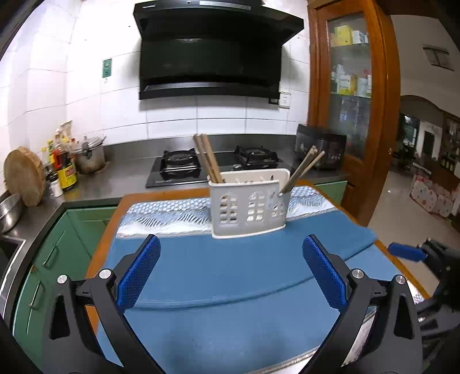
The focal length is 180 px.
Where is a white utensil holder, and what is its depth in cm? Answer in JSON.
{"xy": [249, 206], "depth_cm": 38.4}
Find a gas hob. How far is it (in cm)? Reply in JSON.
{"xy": [192, 175], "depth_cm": 80.9}
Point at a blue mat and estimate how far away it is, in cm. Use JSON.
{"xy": [218, 276], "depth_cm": 31.1}
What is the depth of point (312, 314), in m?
0.23
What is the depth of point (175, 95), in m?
0.92
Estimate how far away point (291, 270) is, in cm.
32.1
